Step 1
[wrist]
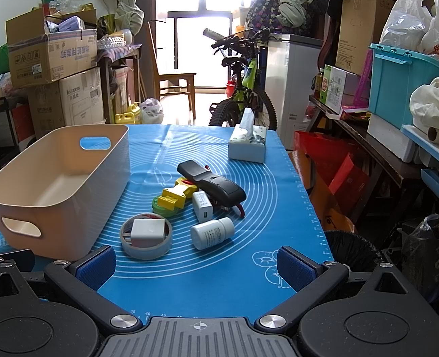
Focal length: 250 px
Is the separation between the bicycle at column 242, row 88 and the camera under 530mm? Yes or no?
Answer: no
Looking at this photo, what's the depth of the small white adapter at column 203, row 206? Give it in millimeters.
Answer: 409mm
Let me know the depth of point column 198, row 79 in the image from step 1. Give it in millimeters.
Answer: 3326mm
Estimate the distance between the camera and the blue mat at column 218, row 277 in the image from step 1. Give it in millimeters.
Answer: 328mm
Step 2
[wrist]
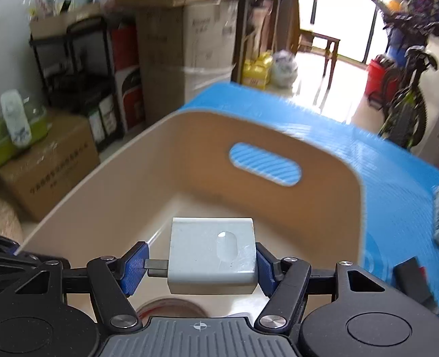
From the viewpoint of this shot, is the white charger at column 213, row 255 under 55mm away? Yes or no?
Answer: no
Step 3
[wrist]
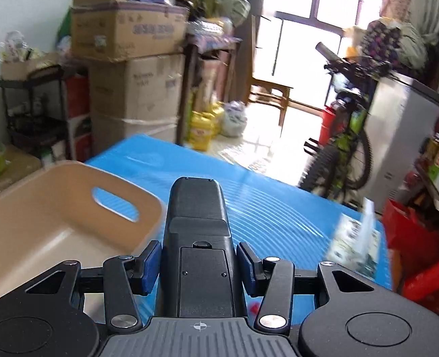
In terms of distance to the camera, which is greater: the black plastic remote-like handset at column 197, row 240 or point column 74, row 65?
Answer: point column 74, row 65
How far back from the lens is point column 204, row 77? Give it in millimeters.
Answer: 1535mm
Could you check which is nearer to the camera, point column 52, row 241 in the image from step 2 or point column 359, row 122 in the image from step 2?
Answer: point column 52, row 241 in the image from step 2
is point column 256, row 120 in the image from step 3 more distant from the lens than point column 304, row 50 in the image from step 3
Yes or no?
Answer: no
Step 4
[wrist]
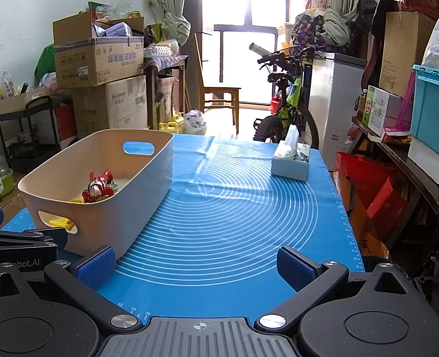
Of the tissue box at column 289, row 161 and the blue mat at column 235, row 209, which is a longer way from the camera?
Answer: the tissue box
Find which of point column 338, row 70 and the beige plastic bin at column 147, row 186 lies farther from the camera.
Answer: point column 338, row 70
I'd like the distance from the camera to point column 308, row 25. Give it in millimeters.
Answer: 1882mm
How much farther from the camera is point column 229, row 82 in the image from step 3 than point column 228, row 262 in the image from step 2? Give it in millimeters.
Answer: 1884mm
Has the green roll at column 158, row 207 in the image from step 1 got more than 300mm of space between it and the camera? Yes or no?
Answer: yes
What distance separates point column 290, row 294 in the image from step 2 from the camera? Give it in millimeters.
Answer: 71mm
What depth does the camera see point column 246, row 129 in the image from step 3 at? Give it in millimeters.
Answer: 2057mm
